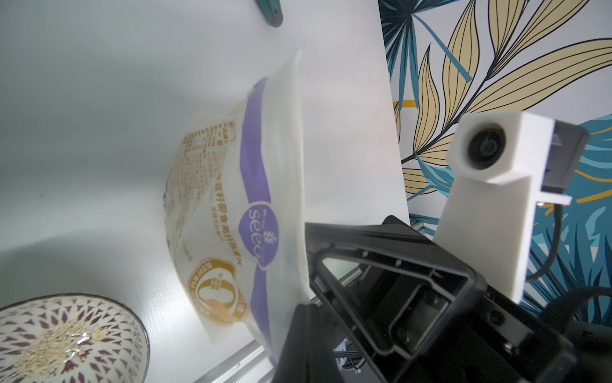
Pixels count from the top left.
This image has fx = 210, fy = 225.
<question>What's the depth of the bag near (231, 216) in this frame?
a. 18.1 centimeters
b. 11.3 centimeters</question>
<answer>b</answer>
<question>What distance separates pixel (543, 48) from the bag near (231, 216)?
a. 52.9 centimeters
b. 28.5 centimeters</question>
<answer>a</answer>
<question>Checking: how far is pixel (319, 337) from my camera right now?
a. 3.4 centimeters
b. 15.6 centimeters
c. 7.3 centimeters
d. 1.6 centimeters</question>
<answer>c</answer>
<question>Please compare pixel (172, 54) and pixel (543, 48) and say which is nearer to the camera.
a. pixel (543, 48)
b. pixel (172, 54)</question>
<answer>b</answer>
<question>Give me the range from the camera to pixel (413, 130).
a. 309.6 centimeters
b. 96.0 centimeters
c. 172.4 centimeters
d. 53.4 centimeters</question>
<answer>d</answer>
